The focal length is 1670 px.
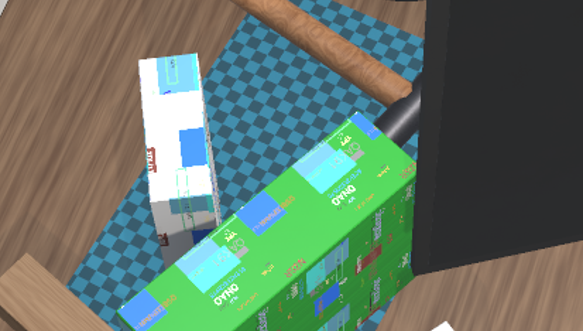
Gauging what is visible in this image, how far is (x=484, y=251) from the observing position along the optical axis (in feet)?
3.398

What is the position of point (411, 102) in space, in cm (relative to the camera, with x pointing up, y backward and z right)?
(4.5, -121.1, 8.6)

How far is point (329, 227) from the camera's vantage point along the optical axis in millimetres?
1018

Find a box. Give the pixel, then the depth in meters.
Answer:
(273, 287), 1.000 meters

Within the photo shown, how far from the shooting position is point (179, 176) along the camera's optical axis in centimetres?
100.9

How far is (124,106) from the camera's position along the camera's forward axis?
1.249 meters

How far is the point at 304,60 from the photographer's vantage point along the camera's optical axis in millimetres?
1263

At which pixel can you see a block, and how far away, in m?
(55, 323), 1.127 m

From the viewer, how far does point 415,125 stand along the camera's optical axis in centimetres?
121.1

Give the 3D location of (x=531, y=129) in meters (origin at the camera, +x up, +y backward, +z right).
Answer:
(0.020, -0.913, 0.129)

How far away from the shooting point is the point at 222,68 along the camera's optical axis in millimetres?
1262

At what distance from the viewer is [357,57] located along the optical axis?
1232 millimetres
